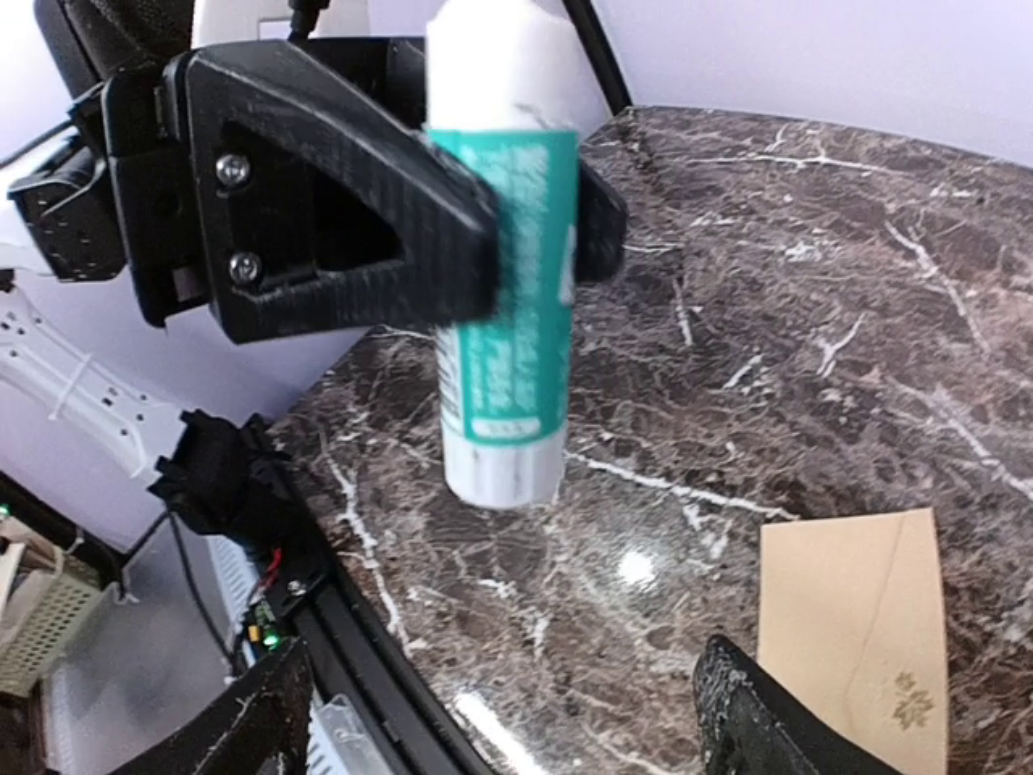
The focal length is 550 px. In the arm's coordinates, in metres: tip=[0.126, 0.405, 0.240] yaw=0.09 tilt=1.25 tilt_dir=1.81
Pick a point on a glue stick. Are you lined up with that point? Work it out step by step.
Glue stick: pixel (504, 57)
Going straight down, the gripper lands at: (680, 754)
Gap right in the picture ≈ 0.036 m (measured in the arm's xy plane; from this camera angle, the point appears left of the landing spot)
Gap up in the picture ≈ 0.048 m
Picture right, in the arm's axes = (cos(yaw), sin(yaw)) = (cos(0.09), sin(0.09)) = (0.996, 0.090)
Picture up, in the arm's axes = (-sin(yaw), cos(yaw)) = (-0.090, 0.996)
Move = gap right × picture right + gap up × picture up = 0.036 × (0.996, 0.090) + 0.048 × (-0.090, 0.996) = (0.032, 0.051) m
New position = tip + move = (0.126, 0.405) + (0.032, 0.051) = (0.158, 0.456) m
Distance to move = √(0.032² + 0.051²) = 0.060 m
Lined up (within 0.02 m)? 0.060 ≥ 0.02, so no
